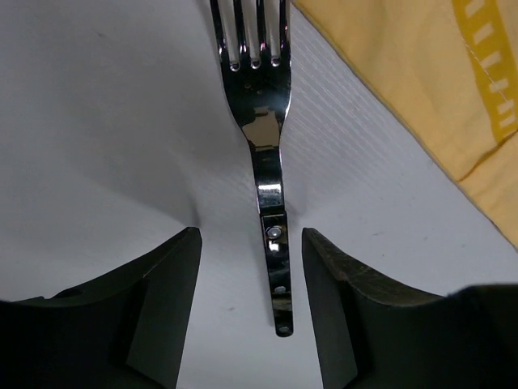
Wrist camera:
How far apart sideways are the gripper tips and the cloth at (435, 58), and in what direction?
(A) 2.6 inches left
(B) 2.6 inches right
B
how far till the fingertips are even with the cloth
1.0 inches.
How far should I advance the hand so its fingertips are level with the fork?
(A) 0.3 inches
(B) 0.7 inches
B
